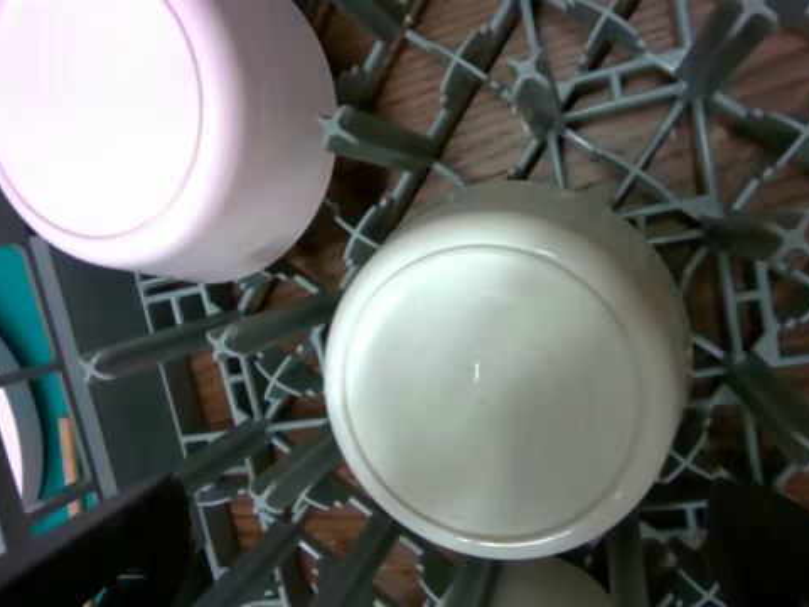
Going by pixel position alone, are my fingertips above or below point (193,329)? The fingertips appear below point (193,329) in the shot.
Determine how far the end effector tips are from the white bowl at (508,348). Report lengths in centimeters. The fingertips are 5.3 cm from the white bowl at (508,348).
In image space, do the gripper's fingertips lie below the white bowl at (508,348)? Yes.
